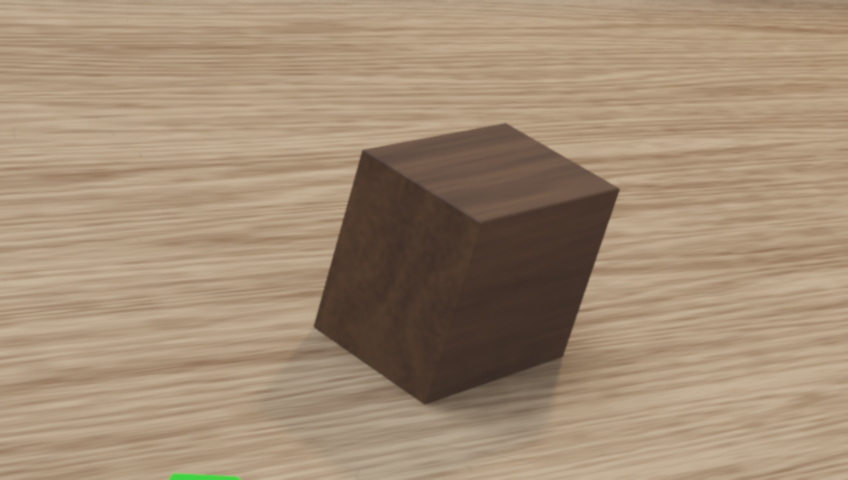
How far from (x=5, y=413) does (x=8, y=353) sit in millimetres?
35

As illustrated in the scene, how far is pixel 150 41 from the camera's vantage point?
0.872 m

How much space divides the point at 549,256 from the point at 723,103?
37.8 cm

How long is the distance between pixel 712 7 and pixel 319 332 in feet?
1.864

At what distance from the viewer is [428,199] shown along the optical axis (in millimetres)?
627

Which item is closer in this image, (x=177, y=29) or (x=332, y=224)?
(x=332, y=224)

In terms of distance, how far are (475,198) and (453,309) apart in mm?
37

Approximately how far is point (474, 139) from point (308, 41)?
0.878 ft

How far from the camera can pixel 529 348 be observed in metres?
0.678

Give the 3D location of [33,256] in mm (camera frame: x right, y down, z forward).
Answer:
(-133, 6, 663)

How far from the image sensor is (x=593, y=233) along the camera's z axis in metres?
0.673

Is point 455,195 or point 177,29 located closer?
point 455,195

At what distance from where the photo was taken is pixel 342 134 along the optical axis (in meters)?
0.835

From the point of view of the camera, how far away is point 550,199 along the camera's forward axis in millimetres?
646

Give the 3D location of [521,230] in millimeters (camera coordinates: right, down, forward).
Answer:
(32, -3, 636)

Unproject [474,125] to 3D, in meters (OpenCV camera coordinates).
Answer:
(0.023, -0.052, 0.886)

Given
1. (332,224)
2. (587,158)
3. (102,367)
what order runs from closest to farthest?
(102,367), (332,224), (587,158)

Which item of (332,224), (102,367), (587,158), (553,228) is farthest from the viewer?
(587,158)

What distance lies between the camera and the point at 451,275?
0.626m

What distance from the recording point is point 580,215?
66.0 cm

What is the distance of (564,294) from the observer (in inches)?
26.72

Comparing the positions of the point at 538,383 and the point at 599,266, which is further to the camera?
the point at 599,266

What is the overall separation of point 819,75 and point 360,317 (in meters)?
0.523
